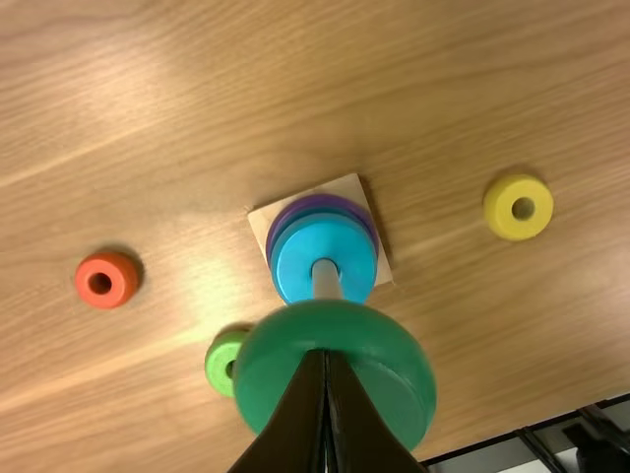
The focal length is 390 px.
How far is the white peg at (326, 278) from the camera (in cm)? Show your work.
True size ≈ 1.4 cm
Edges: (312, 278), (339, 278)
Apparent size = 339 − 312 = 27 px
Depth = focal length × true size ÷ apparent size = 390 × 1.4 ÷ 27 = 20.2 cm
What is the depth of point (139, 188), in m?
0.289
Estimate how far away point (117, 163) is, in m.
0.285
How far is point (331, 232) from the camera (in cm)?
21.9
